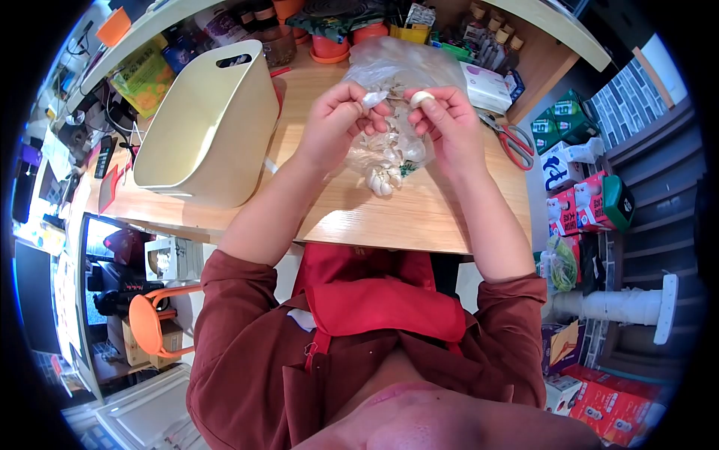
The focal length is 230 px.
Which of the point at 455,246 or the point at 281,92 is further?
the point at 281,92

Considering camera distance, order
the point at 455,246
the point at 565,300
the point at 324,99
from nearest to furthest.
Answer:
the point at 324,99 < the point at 455,246 < the point at 565,300

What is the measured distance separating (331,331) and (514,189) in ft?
1.265

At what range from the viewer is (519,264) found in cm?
26.5

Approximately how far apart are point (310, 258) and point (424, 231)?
32.8 centimetres

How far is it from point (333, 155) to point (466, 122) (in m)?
0.160

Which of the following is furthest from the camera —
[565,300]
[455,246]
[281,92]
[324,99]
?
[565,300]

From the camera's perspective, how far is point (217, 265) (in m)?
0.260

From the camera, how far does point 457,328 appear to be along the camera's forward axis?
25.7cm

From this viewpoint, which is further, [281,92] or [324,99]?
[281,92]

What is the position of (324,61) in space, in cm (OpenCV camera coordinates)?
(-7.8, -35.6, 38.8)

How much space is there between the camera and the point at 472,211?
0.917 ft

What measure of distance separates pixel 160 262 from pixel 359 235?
129.6 cm

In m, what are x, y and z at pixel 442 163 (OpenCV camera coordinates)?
(0.105, -0.086, 0.280)

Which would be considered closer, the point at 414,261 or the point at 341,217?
the point at 341,217

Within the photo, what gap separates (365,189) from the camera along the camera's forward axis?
13.81 inches

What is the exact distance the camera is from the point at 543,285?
26.2cm

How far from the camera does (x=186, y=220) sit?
341mm

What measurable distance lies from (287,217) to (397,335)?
0.199 metres

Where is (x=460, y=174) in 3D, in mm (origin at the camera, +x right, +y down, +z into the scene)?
(122, -67, 259)

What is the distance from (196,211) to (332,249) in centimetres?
33.6

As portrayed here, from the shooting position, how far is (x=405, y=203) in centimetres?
34.9

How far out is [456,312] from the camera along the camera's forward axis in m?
0.298
